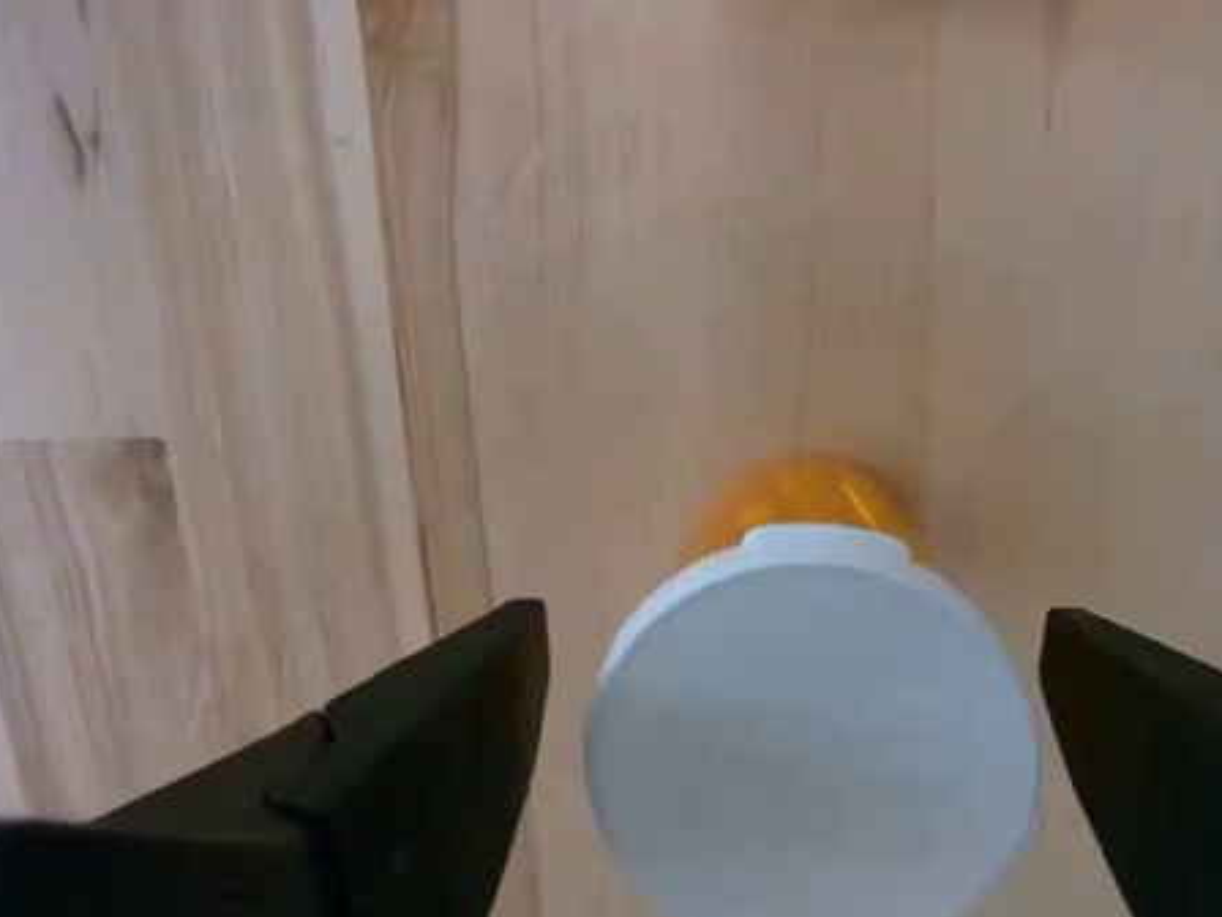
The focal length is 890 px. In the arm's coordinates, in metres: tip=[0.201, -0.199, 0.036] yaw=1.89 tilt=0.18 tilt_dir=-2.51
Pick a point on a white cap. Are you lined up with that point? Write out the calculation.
White cap: pixel (811, 754)
Spot straight below the gripper: (810, 652)
Gap right in the image ≈ 0.000 m
Gap up in the image ≈ -0.003 m
Image right, in the arm's axes = (cos(yaw), sin(yaw)) = (cos(1.89), sin(1.89)) = (-0.314, 0.949)
Image up, in the arm's axes = (-sin(yaw), cos(yaw)) = (-0.949, -0.314)
Move = gap right × image right + gap up × image up = 0.000 × (-0.314, 0.949) + (-0.003) × (-0.949, -0.314) = (0.003, 0.001) m
Target = tip + move = (0.201, -0.199) + (0.003, 0.001) = (0.204, -0.198) m
Distance to move = √(0.003² + 0.001²) = 0.003 m
Lined up (within 0.02 m)? 0.003 < 0.02, so yes
